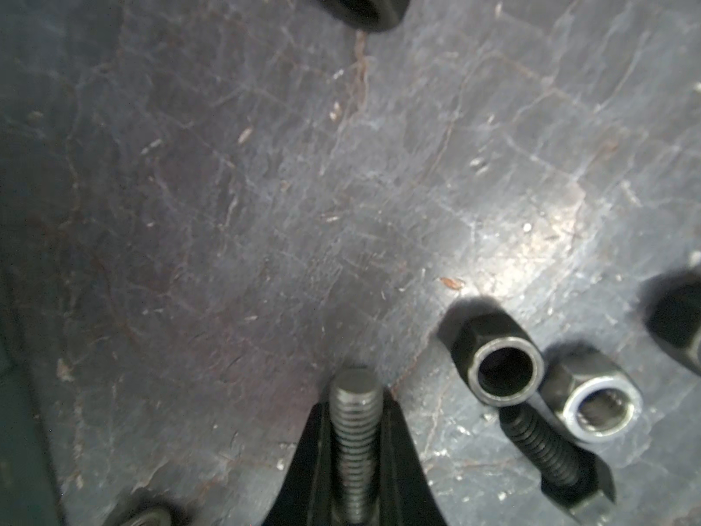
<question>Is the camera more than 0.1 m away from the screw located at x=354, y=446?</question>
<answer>No.</answer>
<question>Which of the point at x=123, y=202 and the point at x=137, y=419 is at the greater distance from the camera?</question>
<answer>My answer is the point at x=137, y=419.</answer>
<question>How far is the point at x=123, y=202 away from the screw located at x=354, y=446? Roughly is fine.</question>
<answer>Estimated: 0.09 m.</answer>
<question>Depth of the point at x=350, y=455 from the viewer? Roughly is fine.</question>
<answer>I'd estimate 0.07 m.</answer>
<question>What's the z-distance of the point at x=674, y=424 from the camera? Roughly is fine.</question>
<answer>Estimated at 0.09 m.</answer>
